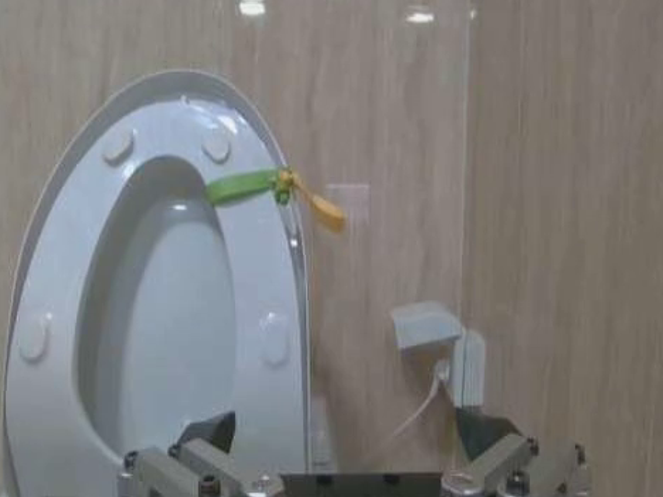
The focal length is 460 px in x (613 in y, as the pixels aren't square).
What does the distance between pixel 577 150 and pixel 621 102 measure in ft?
0.253

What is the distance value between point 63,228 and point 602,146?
2.112 ft

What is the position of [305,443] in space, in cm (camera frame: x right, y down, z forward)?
(-3.3, 17.9, 54.8)

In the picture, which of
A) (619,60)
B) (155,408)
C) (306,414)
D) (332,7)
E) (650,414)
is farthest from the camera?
(332,7)

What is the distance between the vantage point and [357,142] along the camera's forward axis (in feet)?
3.015

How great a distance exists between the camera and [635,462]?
40.0 centimetres

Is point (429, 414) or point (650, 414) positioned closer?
point (650, 414)

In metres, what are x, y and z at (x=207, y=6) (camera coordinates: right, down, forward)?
(-0.241, -0.350, 0.901)

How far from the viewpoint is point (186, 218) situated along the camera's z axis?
0.643 m

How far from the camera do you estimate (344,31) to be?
0.907 m

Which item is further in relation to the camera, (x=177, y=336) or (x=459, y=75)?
(x=459, y=75)

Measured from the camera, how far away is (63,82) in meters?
0.902

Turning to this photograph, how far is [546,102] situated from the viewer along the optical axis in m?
0.603

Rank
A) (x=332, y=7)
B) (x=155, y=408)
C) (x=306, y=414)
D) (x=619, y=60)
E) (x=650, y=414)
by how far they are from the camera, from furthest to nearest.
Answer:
1. (x=332, y=7)
2. (x=155, y=408)
3. (x=306, y=414)
4. (x=619, y=60)
5. (x=650, y=414)

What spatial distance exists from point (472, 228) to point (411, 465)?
37.4 cm

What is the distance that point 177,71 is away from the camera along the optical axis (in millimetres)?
660

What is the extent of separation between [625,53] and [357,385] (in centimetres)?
63.7

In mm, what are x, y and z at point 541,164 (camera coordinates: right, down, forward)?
(274, -82, 604)

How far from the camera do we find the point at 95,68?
901 millimetres

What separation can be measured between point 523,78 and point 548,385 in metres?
0.331

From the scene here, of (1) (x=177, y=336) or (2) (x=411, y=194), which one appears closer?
(1) (x=177, y=336)

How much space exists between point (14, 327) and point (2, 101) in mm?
521

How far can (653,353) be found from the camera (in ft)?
1.270
